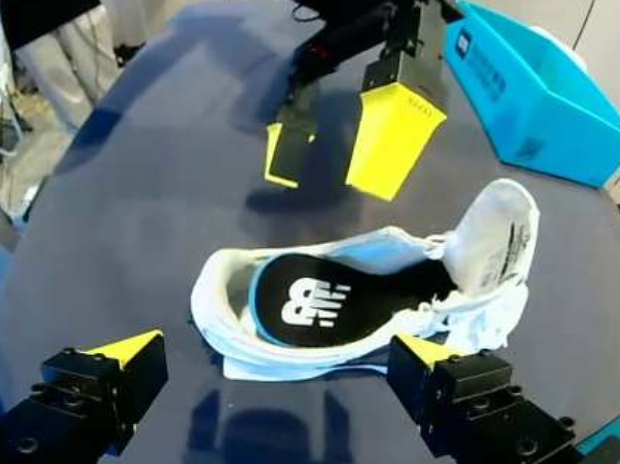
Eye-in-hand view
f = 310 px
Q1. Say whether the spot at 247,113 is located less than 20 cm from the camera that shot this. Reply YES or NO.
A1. NO.

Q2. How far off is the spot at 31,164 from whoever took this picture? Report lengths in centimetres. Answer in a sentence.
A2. Along the camera's viewing axis, the spot at 31,164 is 126.5 cm out.

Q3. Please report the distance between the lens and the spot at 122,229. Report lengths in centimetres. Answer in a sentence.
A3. The distance from the camera to the spot at 122,229 is 28.8 cm.

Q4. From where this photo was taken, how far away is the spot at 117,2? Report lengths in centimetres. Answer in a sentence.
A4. Seen from the camera, the spot at 117,2 lies at a depth of 138.6 cm.

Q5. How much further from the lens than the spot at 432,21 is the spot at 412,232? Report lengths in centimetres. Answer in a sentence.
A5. The difference in camera distance, the spot at 412,232 minus the spot at 432,21, is 21.4 cm.

